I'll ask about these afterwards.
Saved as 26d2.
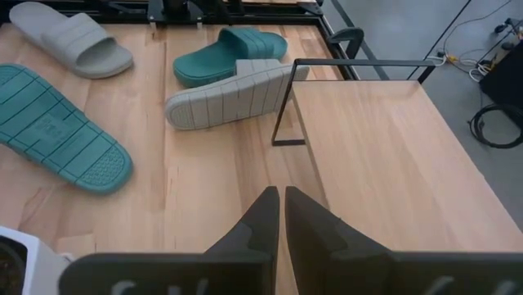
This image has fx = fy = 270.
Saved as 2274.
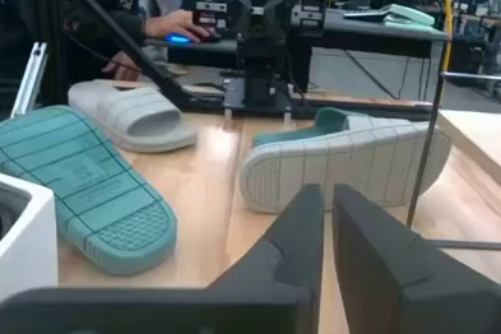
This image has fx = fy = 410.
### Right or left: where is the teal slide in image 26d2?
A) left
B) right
A

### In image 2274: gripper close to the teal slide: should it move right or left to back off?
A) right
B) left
A

